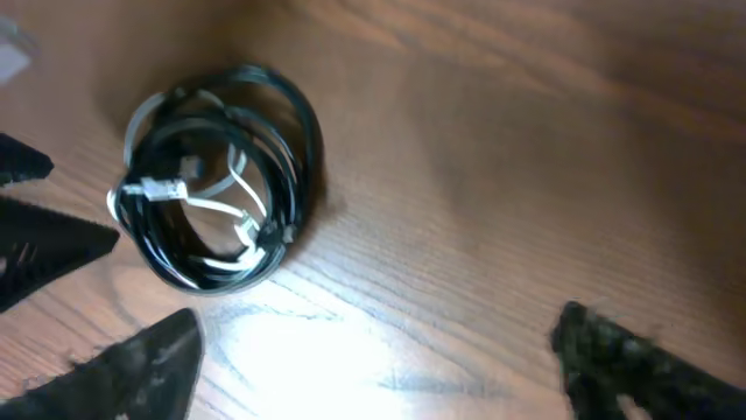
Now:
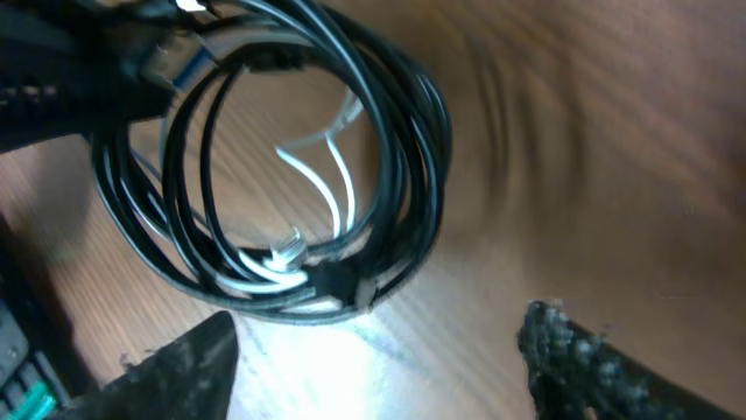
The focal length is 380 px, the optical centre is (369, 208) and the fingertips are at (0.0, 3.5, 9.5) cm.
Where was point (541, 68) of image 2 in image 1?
[353, 6]
